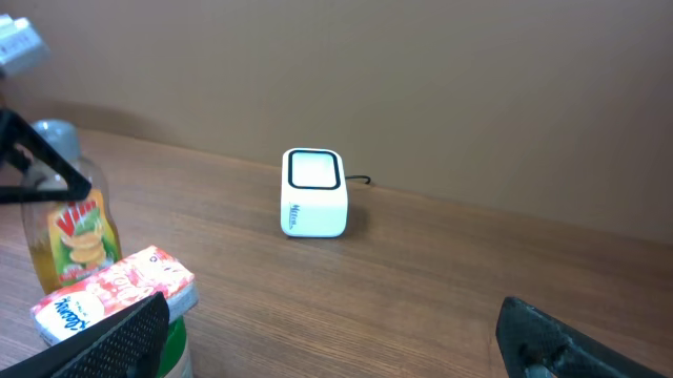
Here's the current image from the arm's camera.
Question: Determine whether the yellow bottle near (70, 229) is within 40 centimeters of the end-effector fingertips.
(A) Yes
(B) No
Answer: A

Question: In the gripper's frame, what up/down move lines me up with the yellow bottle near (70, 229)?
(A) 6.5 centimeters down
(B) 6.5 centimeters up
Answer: A

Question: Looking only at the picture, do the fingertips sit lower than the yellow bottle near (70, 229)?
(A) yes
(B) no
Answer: A

